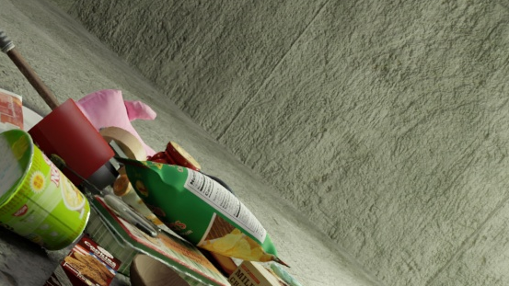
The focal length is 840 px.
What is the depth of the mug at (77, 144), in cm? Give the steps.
Edge pixels: (47, 114), (107, 184)
Physical size across the line of sight: about 12.7 cm
Size in pixels = sqrt((107 - 47)^2 + (184 - 114)^2) = 92 px
Distance from the camera = focal length * physical size / size in pixels = 840 * 12.7 / 92 = 116.0 cm
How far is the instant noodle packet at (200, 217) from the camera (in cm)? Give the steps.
Edge pixels: (117, 157), (283, 263)
Physical size across the line of sight: about 27.9 cm
Size in pixels = sqrt((283 - 117)^2 + (263 - 157)^2) = 197 px
Distance from the camera = focal length * physical size / size in pixels = 840 * 27.9 / 197 = 119.0 cm
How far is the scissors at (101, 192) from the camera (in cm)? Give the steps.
Edge pixels: (50, 155), (159, 232)
Physical size across the line of sight: about 16.5 cm
Size in pixels = sqrt((159 - 50)^2 + (232 - 155)^2) = 133 px
Distance from the camera = focal length * physical size / size in pixels = 840 * 16.5 / 133 = 104.2 cm
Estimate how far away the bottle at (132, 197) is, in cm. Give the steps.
Edge pixels: (120, 174), (158, 226)
Physical size across the line of sight: about 10.1 cm
Size in pixels = sqrt((158 - 120)^2 + (226 - 174)^2) = 64 px
Distance from the camera = focal length * physical size / size in pixels = 840 * 10.1 / 64 = 132.6 cm
